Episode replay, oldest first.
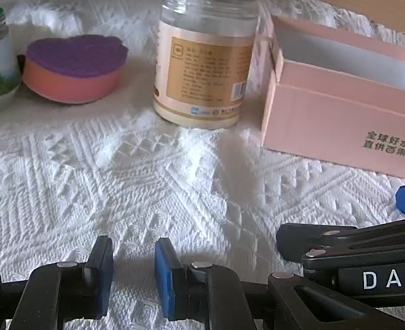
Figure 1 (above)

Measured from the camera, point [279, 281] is 9.6 centimetres away.
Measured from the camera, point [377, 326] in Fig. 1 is 7.0 centimetres away.
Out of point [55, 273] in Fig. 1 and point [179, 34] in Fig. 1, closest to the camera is point [55, 273] in Fig. 1.
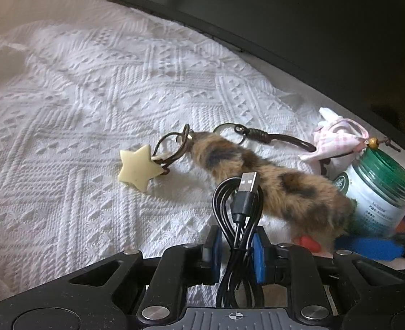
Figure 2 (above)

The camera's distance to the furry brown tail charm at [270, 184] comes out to 20.2 centimetres.
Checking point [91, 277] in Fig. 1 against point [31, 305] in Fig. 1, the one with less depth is point [31, 305] in Fig. 1.
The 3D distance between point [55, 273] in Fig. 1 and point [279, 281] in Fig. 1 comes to 5.9 centimetres.
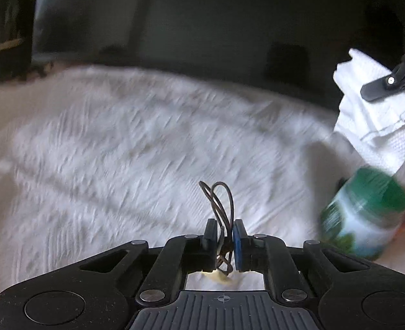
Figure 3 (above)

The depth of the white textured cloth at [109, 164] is 27.7 centimetres.
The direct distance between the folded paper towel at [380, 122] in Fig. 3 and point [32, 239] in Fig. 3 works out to 37.9 centimetres.
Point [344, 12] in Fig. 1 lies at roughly 48.8 centimetres from the camera.
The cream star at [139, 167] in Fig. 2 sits 18.3 centimetres from the camera.
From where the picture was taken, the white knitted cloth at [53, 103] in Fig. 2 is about 22.2 centimetres away.
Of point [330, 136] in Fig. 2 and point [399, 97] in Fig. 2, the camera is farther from point [399, 97] in Fig. 2.
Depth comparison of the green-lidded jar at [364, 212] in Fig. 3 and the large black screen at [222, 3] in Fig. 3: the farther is the large black screen.
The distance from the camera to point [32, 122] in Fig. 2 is 19.2 centimetres.
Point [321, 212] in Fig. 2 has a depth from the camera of 19.0 centimetres.
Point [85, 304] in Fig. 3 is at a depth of 5.2 centimetres.
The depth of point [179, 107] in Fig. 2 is 27.7 centimetres.
